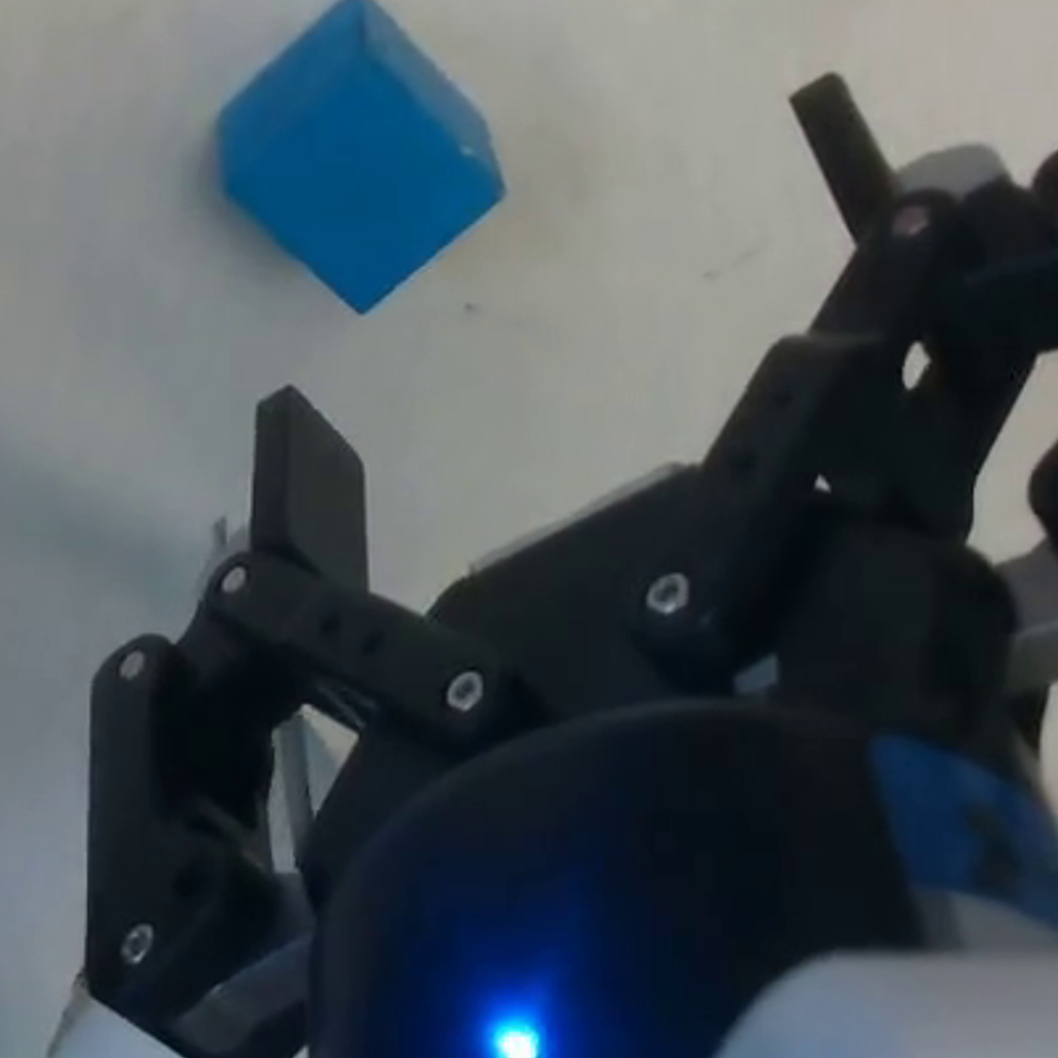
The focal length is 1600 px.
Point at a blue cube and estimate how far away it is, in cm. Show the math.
Pixel: (360, 156)
Edge pixels: (270, 64), (441, 247)
Size in the image = sqrt((441 - 270)**2 + (247 - 64)**2) = 250 px
Actual size ~ 6.4 cm
Distance from the camera = focal length * actual size / size in the image = 1600 * 6.4 / 250 = 41.0 cm
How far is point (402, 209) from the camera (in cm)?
38.4
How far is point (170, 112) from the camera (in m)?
0.416
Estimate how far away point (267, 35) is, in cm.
40.6
